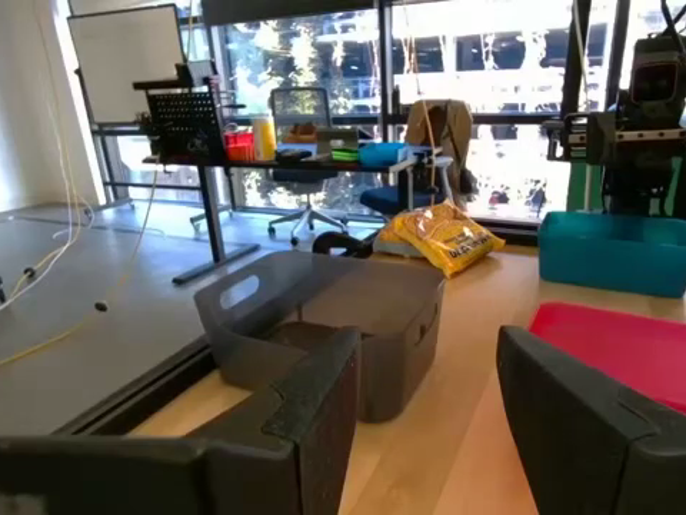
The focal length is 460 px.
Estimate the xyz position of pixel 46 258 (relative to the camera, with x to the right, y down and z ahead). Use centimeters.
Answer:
(-216.5, 0.6, 358.0)

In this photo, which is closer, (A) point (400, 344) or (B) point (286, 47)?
(A) point (400, 344)

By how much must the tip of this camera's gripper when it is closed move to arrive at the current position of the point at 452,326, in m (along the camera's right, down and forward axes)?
(0.101, 0.056, 0.391)

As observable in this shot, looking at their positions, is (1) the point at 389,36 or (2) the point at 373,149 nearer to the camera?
(2) the point at 373,149

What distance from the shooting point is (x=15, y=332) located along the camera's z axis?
8.355ft

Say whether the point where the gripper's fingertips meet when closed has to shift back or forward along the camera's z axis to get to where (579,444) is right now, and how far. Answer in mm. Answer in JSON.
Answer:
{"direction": "back", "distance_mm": 42}

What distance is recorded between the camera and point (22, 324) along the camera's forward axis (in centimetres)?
263.4

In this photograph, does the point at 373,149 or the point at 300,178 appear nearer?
the point at 373,149

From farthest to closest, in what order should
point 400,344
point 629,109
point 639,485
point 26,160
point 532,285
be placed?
point 26,160 → point 532,285 → point 629,109 → point 400,344 → point 639,485

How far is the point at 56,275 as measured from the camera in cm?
333.0

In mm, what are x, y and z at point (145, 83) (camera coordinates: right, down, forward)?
(-1005, -888, 2462)

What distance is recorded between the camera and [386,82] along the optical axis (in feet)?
11.347

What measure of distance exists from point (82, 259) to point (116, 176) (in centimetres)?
116.9

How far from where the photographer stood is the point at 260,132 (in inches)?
94.45

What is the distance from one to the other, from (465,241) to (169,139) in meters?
2.254

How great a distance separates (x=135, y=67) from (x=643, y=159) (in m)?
3.470

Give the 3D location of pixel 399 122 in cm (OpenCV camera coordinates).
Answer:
(43.9, -103.4, 352.9)

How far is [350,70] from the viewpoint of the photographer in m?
3.591

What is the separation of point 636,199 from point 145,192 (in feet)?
14.509

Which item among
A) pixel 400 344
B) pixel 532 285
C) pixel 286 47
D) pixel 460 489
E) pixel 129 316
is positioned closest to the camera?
pixel 460 489

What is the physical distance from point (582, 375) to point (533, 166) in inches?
134.05

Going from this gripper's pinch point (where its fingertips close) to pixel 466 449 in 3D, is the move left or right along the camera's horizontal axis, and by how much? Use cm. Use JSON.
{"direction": "right", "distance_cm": 7.0}

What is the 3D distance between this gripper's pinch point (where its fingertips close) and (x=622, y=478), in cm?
5.5

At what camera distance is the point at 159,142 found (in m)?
2.582

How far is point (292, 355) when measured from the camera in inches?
14.82

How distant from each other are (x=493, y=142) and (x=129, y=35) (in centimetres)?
257.3

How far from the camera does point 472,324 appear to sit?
19.78 inches
